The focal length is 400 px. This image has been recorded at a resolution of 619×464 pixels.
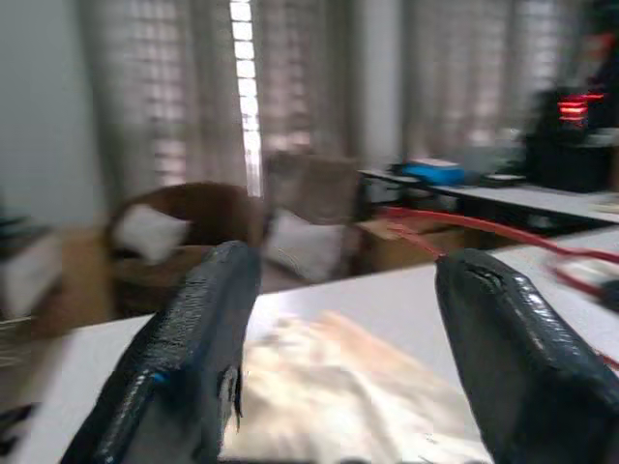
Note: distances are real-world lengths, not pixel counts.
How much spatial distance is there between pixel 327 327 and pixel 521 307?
551 millimetres

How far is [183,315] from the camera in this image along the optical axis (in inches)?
2.52

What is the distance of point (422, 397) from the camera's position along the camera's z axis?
0.443 meters

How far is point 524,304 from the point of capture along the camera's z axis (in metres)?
0.070

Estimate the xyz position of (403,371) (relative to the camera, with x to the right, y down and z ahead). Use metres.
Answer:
(0.115, 0.172, 0.492)

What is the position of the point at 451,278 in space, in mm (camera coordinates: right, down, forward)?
(32, 10, 90)

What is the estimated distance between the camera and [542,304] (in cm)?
7.0

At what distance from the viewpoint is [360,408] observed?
42.7 cm

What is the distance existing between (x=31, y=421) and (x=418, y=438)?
0.422 m

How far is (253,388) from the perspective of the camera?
45.9 centimetres

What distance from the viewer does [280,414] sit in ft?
1.368

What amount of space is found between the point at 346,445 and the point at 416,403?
0.101 m

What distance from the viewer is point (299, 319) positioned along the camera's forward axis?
2.094ft

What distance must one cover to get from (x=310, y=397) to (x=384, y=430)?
0.090 m

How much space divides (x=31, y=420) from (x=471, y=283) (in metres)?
0.541

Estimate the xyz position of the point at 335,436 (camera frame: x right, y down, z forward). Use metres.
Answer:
(0.023, 0.199, 0.387)

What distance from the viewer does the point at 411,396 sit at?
0.445 m

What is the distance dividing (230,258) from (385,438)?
1.215 ft
